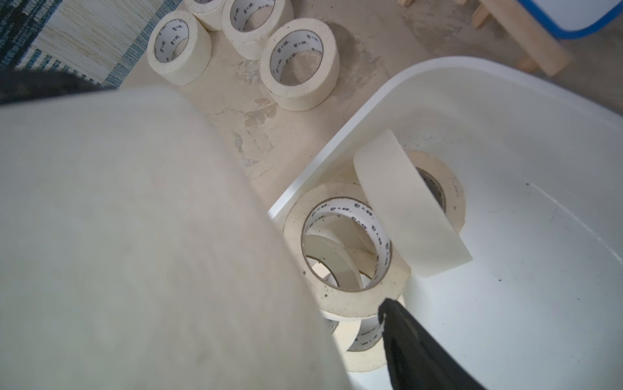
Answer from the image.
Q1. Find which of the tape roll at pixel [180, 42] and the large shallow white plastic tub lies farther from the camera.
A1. The tape roll

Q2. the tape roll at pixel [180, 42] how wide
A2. 117 mm

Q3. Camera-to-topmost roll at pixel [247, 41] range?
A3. 352 mm

